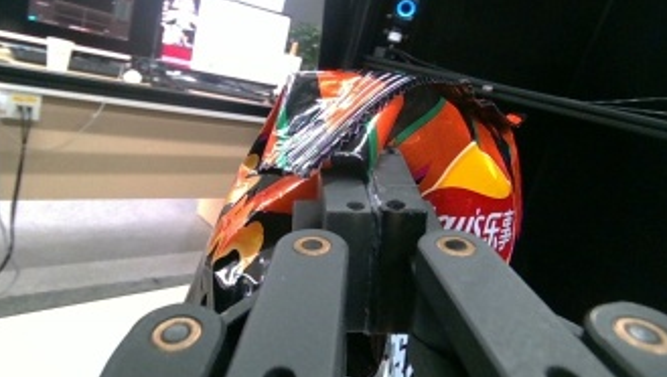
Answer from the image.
- Give a pixel on the bag, and its distance along the optical axis in meters.
- <449, 171>, 0.15 m
- Judge whether point <327, 254> lies more than 0.1 m away from the camera. Answer yes or no.
- no
